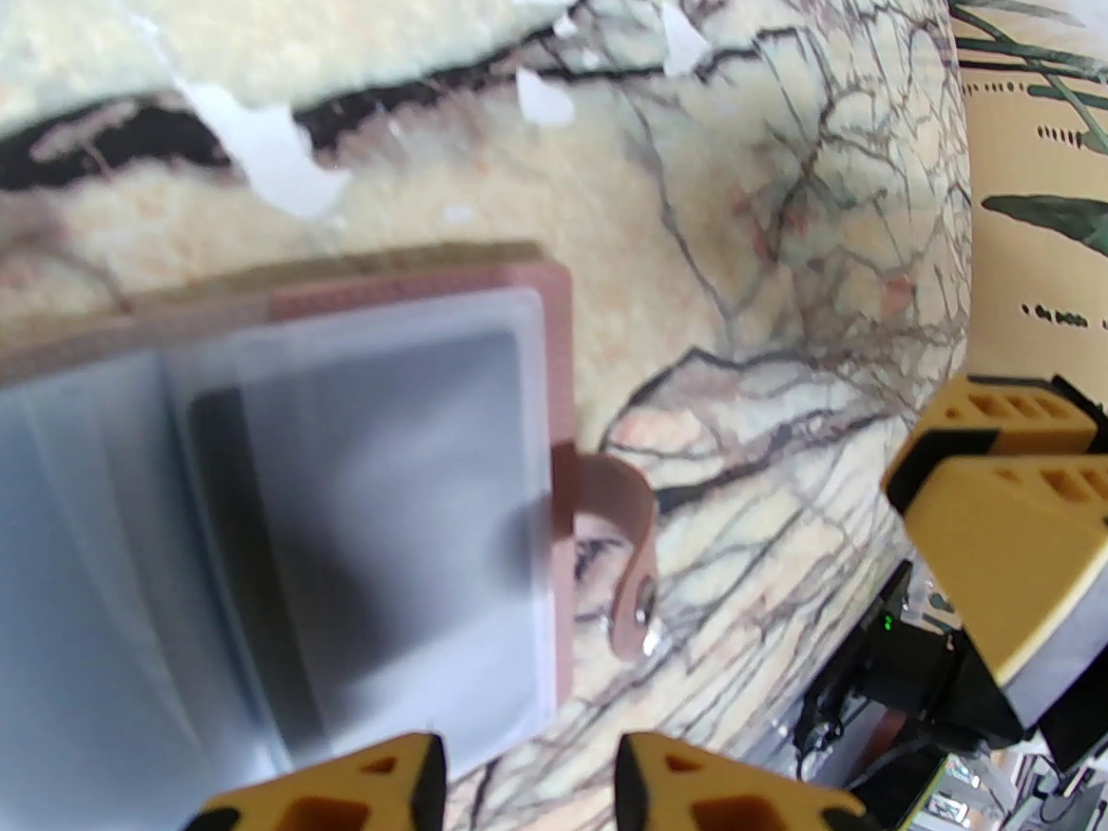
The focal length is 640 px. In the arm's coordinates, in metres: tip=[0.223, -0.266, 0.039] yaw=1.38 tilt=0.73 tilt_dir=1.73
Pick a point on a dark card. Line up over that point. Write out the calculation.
Dark card: at (361, 547)
Where the gripper would land: (417, 672)
Gap right in the picture ≈ -0.009 m
Gap up in the picture ≈ 0.028 m
Picture right, in the arm's axes = (cos(yaw), sin(yaw)) = (cos(1.38), sin(1.38)) = (0.190, 0.982)
Picture up, in the arm's axes = (-sin(yaw), cos(yaw)) = (-0.982, 0.190)
Move = gap right * picture right + gap up * picture up = -0.009 * (0.190, 0.982) + 0.028 * (-0.982, 0.190) = (-0.029, -0.004) m
Goal = tip + move = (0.223, -0.266) + (-0.029, -0.004) = (0.194, -0.270) m
Length of the move = sqrt((-0.029)^2 + (-0.004)^2) = 0.029 m
Lined up already (within 0.02 m)? 0.029 >= 0.02, so no
